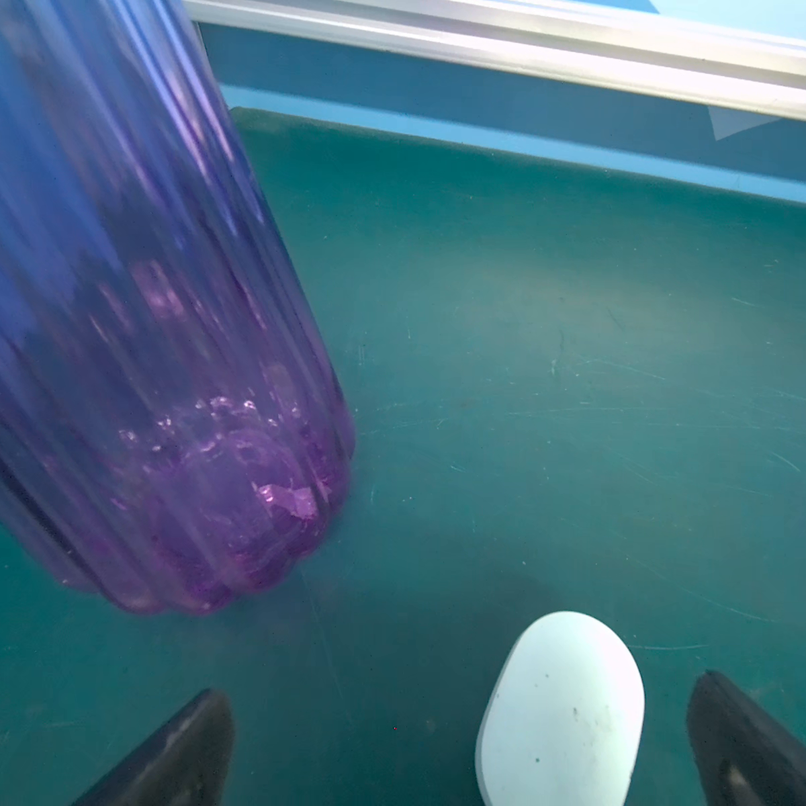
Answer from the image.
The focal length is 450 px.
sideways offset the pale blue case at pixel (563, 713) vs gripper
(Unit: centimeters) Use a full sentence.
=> Measured left/right from the fingertips, the pale blue case at pixel (563, 713) sits 3.1 cm to the right.
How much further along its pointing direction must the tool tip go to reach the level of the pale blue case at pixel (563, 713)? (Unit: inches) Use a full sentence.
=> Along the gripper's pointing direction, the pale blue case at pixel (563, 713) lies ahead of the fingertips by 0.7 in.
